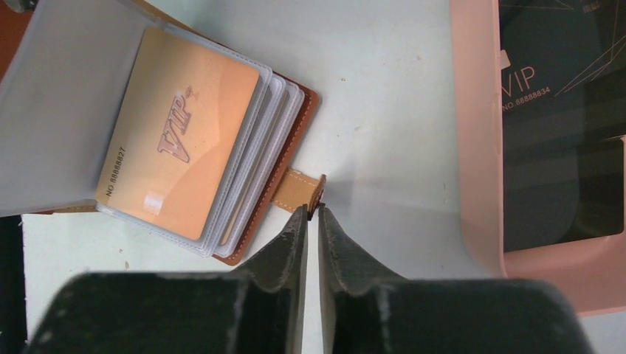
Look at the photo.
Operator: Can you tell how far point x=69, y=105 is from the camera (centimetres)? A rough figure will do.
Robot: 12 cm.
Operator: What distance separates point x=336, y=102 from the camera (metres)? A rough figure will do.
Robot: 0.17 m.
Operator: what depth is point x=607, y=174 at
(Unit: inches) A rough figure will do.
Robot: 7 in.
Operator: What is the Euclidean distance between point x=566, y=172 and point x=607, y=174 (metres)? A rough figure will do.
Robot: 0.02 m.
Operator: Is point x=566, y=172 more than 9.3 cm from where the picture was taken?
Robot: Yes.
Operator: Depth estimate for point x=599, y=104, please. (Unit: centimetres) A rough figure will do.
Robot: 16 cm.
